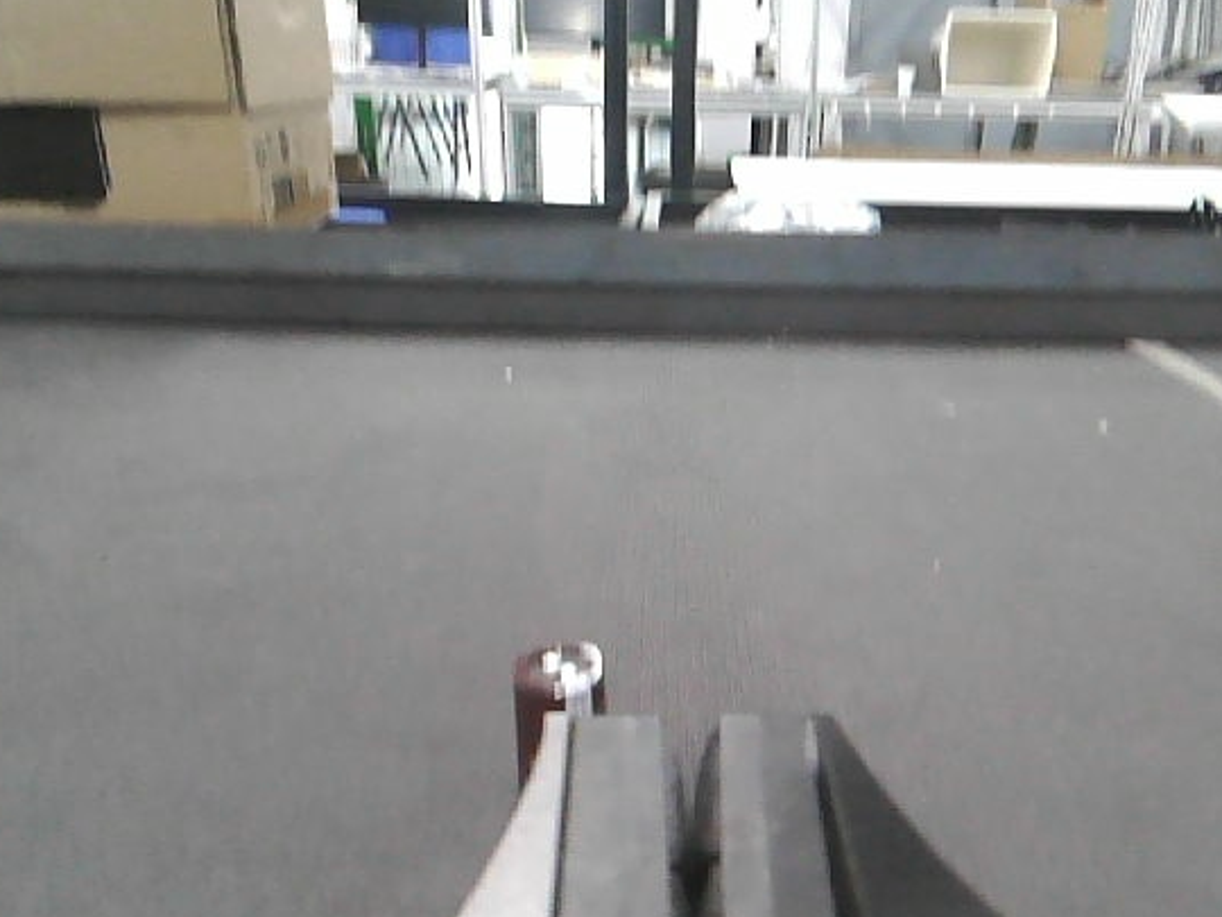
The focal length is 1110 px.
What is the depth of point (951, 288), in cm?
88.2
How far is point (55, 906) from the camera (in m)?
0.316
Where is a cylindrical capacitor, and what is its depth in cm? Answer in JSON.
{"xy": [557, 678], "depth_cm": 35.4}
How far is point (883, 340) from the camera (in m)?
0.891
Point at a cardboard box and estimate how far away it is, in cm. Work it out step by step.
Position in the image: (175, 166)
Opposite edges: (151, 112), (151, 220)
Apparent size = 220 - 112 = 108 px
Real size ~ 8.4 cm
Distance = focal length * real size / apparent size = 1110 * 8.4 / 108 = 86.3 cm
